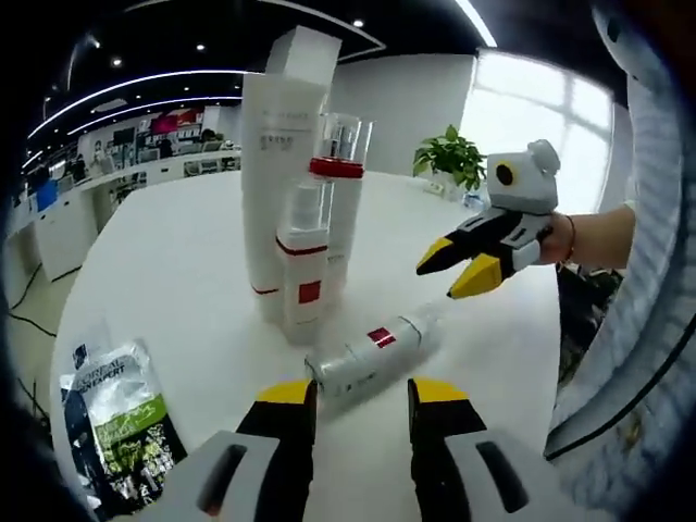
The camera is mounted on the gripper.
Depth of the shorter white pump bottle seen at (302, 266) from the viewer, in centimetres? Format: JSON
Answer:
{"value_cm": 13.3}
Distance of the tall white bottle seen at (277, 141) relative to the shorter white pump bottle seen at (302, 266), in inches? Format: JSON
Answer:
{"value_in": 3.2}
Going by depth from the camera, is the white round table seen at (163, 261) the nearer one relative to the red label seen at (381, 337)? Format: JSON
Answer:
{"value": false}
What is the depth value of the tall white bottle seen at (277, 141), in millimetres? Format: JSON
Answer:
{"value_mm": 118}
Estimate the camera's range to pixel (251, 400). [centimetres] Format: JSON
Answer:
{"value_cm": 12.0}
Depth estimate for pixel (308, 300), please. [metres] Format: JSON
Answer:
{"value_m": 0.148}
